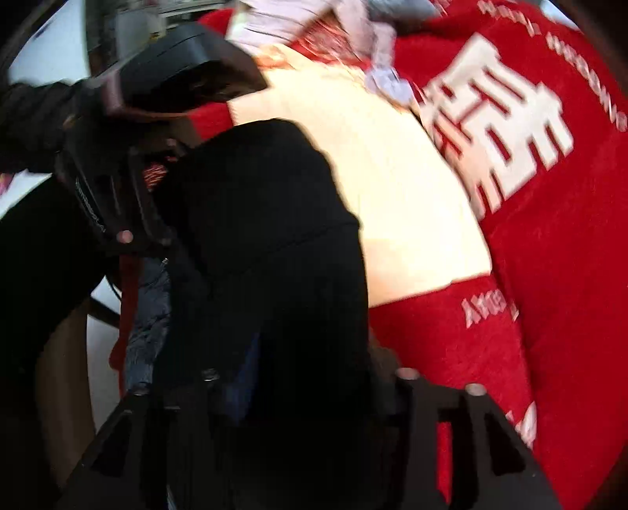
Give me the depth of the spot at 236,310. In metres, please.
0.116 m.
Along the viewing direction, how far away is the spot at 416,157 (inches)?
The camera is 11.5 in from the spot at 416,157.
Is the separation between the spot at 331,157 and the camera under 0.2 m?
no
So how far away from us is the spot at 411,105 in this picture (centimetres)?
About 36.9 cm.
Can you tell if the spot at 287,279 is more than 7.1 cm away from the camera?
yes
